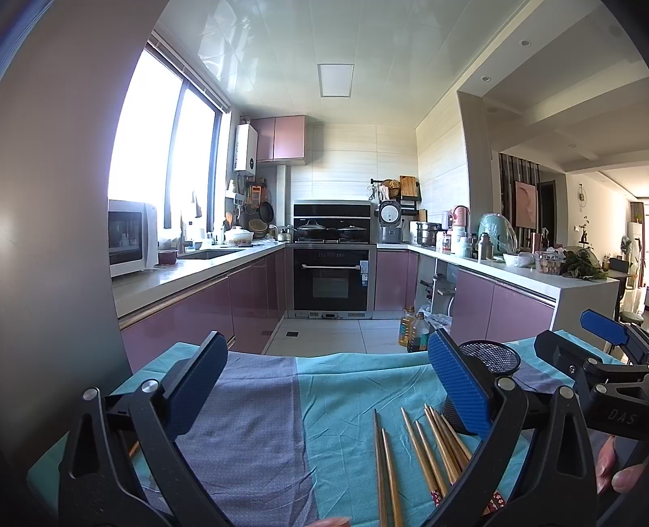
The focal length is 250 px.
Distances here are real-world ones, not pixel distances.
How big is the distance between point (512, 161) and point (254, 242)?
3.497 metres

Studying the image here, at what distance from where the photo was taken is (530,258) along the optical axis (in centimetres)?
83.2

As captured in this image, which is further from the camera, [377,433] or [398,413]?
[398,413]

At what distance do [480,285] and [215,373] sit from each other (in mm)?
1248

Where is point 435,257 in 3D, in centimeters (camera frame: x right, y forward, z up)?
(77.7, 166.5, 3.5)

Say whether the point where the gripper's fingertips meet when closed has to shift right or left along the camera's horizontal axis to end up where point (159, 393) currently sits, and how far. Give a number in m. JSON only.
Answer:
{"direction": "left", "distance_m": 0.052}

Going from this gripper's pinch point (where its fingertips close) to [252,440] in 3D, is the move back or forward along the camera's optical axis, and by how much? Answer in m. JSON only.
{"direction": "forward", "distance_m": 0.048}

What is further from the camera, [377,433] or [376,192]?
[376,192]

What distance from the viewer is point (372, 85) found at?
5.761 ft

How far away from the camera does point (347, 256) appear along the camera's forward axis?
2.264m

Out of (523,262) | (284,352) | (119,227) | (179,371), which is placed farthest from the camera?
(284,352)

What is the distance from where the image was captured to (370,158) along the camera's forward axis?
103.62 inches

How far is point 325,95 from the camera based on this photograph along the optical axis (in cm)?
196.0

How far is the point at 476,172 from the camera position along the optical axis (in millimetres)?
1532

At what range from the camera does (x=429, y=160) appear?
2.291 metres

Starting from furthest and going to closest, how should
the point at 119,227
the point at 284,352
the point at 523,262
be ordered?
the point at 284,352
the point at 523,262
the point at 119,227

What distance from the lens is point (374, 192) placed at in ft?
8.681

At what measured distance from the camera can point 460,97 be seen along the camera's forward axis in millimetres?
1463

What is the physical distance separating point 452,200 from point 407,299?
1.017 m

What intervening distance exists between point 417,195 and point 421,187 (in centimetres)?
10.7

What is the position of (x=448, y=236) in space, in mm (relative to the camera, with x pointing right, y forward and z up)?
(932, 1752, 193)

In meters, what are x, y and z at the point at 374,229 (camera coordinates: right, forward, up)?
(0.505, 2.621, 0.346)

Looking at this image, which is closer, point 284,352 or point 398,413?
point 398,413

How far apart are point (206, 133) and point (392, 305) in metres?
2.357

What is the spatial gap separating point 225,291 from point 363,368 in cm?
89.8

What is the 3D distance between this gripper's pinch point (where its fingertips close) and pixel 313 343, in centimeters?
185.6

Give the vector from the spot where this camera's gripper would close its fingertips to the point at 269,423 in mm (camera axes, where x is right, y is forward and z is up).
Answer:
(-56, 74, -124)
